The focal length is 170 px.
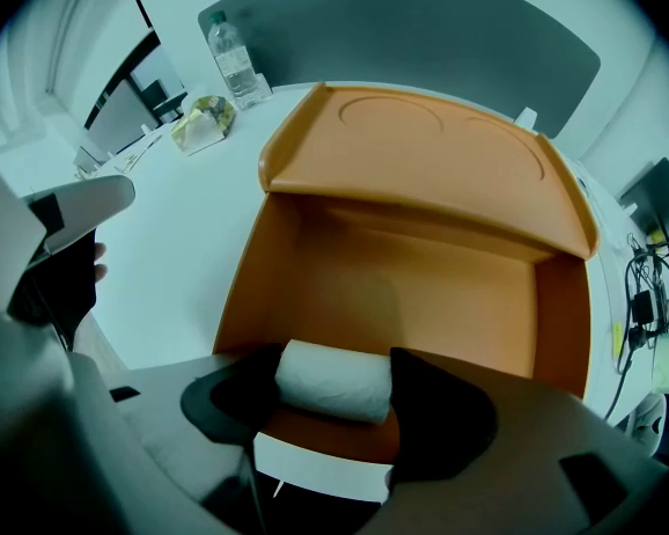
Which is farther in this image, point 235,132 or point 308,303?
point 235,132

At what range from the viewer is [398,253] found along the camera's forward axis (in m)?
0.14

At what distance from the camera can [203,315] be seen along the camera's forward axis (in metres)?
0.14

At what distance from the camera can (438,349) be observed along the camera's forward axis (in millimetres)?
115

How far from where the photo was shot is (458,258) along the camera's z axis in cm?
13.4

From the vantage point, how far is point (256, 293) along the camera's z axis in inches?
4.41

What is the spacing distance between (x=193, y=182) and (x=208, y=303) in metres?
0.21

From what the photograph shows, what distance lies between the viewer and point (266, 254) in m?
0.12

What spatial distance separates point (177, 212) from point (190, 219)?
0.141ft

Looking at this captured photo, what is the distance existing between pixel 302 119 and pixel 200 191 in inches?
7.85

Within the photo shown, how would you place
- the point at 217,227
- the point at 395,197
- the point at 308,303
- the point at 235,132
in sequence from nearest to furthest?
the point at 395,197, the point at 308,303, the point at 217,227, the point at 235,132

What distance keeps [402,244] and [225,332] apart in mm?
143

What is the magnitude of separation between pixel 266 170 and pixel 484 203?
12.9cm

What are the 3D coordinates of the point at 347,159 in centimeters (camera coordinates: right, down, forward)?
(0.8, -6.6, 9.7)

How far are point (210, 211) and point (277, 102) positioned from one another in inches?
11.97

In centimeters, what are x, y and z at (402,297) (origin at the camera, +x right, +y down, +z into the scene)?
(5.2, 2.3, 13.1)

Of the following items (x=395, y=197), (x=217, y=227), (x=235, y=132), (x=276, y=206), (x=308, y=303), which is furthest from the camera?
(x=235, y=132)

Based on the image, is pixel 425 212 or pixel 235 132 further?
pixel 235 132

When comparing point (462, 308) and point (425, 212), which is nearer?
point (425, 212)

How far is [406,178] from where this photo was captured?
90 mm

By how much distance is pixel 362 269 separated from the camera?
140 millimetres

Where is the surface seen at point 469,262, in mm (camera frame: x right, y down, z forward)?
(117, -4, 132)

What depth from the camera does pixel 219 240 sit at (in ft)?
0.57
